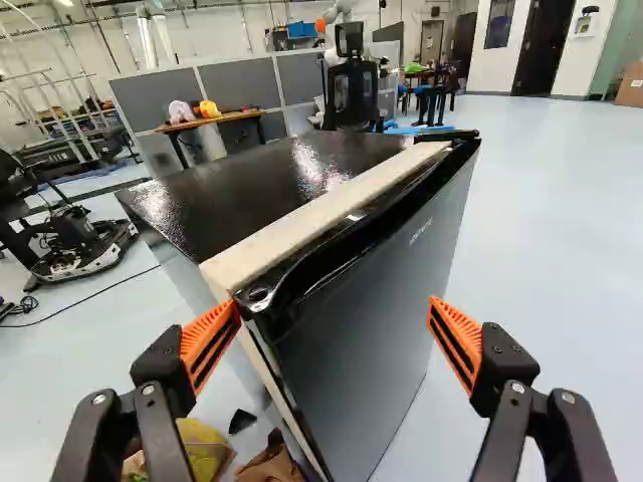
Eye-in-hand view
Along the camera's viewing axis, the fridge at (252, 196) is 0.3 metres out.
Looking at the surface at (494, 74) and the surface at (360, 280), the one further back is the surface at (494, 74).
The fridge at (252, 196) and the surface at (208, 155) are 3.2 metres apart.
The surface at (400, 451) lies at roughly 0.7 metres from the camera.
